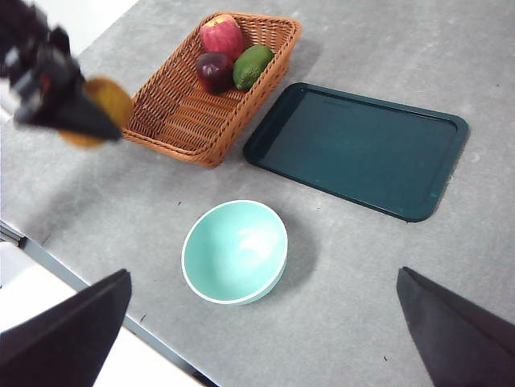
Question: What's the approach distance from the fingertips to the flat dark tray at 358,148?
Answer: 0.367 m

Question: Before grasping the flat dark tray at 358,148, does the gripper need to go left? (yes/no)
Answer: no

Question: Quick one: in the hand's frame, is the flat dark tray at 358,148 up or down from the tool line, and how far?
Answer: down by 0.048 m

